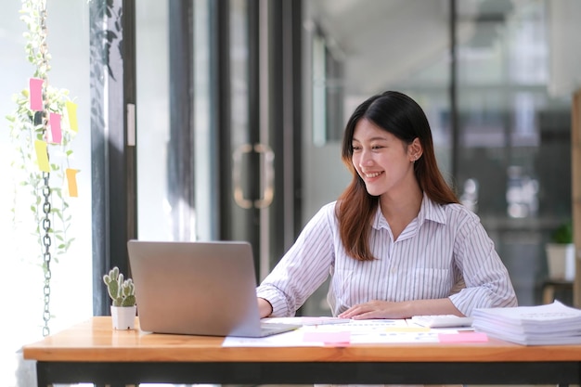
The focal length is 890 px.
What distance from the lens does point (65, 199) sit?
103 inches

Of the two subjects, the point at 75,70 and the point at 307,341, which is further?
the point at 75,70

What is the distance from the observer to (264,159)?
209 inches

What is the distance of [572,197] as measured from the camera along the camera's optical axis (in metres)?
6.17

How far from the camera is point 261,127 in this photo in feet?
17.7

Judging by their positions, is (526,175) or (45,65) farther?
(526,175)

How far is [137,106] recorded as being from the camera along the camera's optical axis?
3322 millimetres

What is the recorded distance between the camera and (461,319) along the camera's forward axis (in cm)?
212

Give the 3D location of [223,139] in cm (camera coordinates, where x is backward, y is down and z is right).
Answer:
(-472, -29, -36)

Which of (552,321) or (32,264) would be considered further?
(32,264)

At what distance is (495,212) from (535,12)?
143 centimetres

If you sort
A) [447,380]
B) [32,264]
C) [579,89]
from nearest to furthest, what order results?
[447,380]
[32,264]
[579,89]

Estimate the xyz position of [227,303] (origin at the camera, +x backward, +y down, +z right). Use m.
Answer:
(-1.97, 0.24, -0.14)

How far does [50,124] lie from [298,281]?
2.70 ft

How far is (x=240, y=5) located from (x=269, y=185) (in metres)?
1.06

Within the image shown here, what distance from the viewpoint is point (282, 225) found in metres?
5.88

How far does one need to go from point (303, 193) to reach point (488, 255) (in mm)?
3765

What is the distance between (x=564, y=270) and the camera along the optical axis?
6.21 meters

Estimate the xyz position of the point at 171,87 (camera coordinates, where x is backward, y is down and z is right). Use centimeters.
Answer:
(-381, -45, -51)

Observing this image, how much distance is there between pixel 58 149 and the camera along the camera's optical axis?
258 centimetres

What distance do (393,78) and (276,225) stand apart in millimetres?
1431

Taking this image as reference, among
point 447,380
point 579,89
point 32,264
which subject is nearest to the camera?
point 447,380

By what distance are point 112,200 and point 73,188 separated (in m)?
0.39
